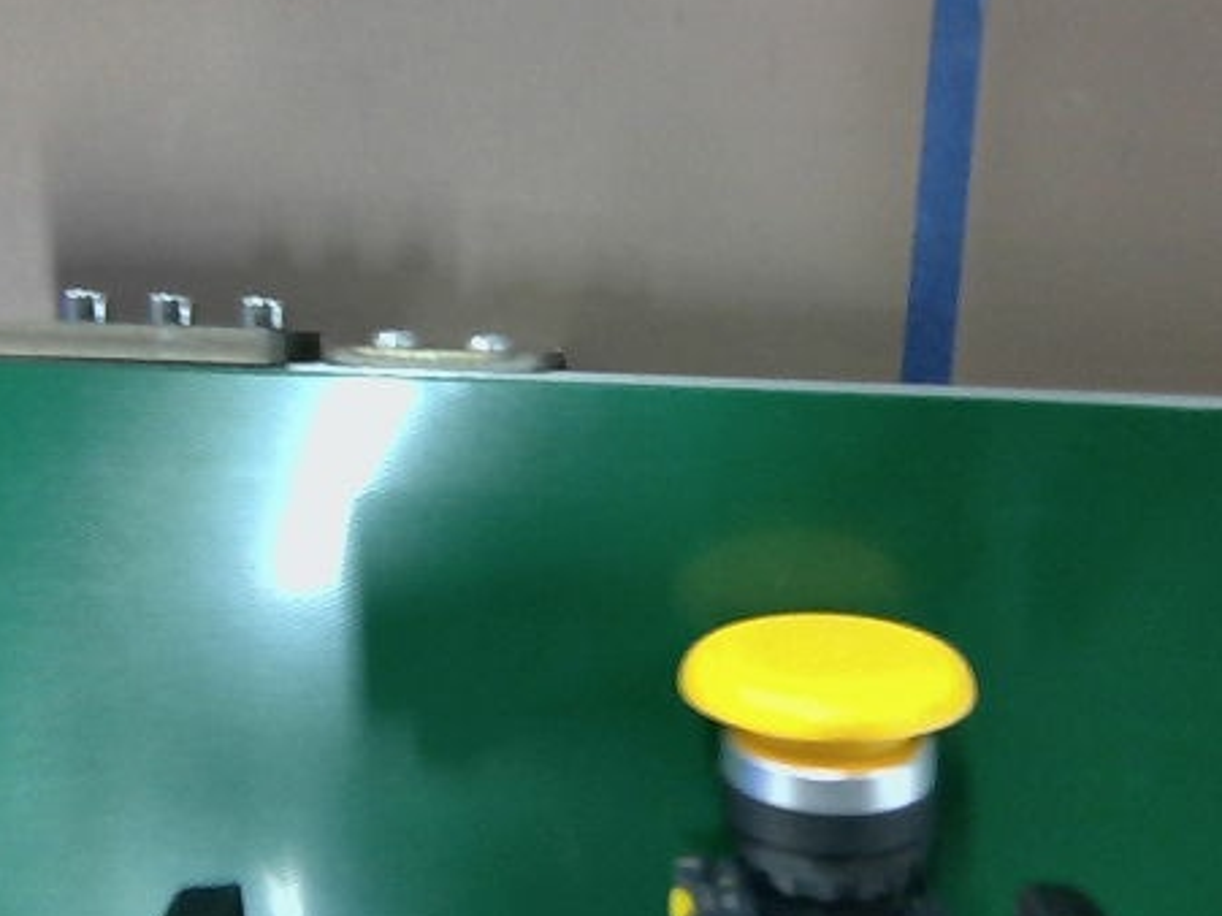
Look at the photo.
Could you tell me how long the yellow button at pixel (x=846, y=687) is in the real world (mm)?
43mm.
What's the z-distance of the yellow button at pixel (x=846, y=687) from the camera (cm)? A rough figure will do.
18cm.
